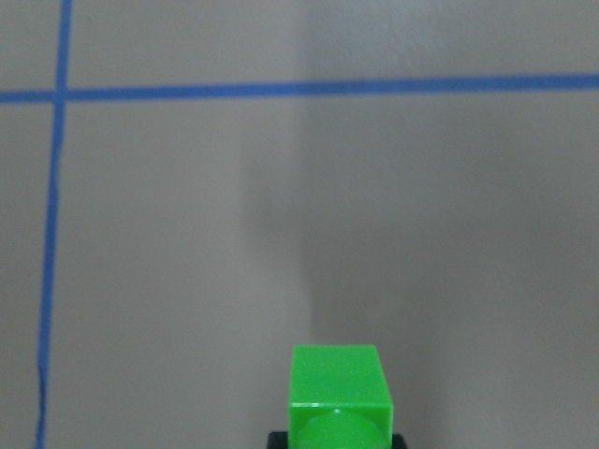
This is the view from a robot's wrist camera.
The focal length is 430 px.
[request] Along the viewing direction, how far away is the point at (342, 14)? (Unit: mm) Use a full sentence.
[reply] The estimated depth of the point at (342, 14) from the camera is 300 mm.
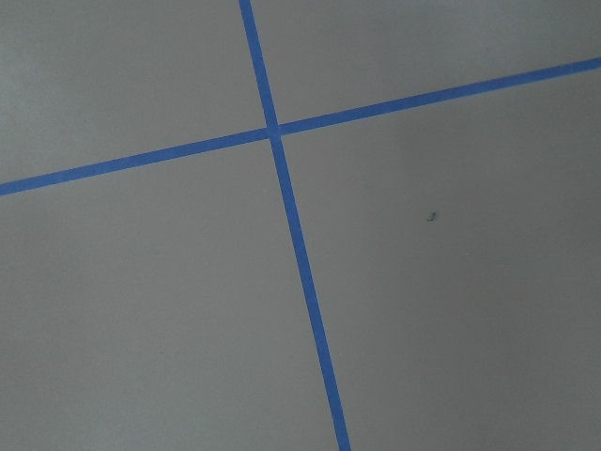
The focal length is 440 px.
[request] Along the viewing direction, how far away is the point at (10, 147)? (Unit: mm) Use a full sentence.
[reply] The estimated depth of the point at (10, 147) from the camera is 375 mm.
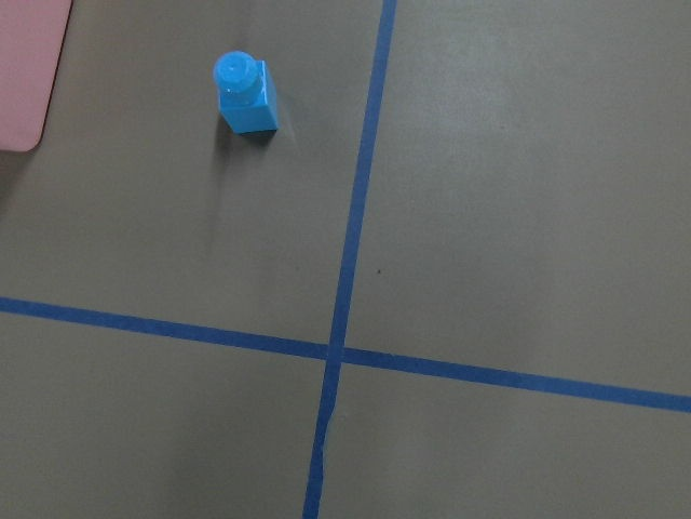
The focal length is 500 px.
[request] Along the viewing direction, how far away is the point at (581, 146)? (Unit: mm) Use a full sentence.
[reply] The estimated depth of the point at (581, 146) from the camera is 340 mm.
